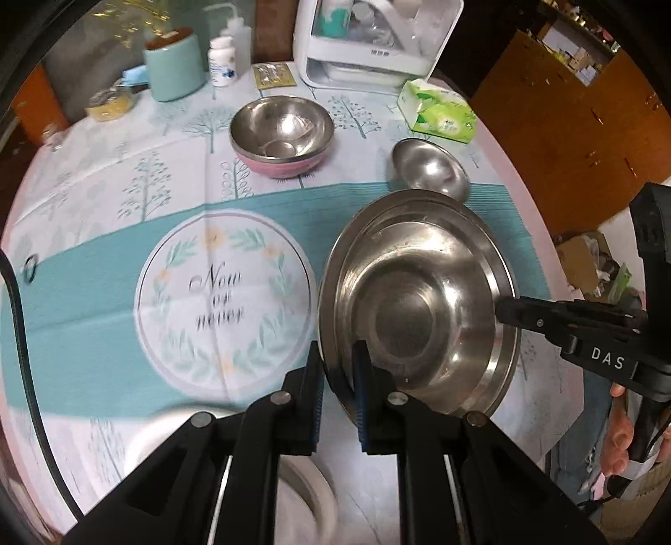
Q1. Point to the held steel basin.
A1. x=420, y=302

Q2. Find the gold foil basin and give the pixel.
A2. Not visible

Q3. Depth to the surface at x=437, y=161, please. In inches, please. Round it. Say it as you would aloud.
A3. Eleven inches

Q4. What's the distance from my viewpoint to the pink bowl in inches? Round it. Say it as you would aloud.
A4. Eleven inches

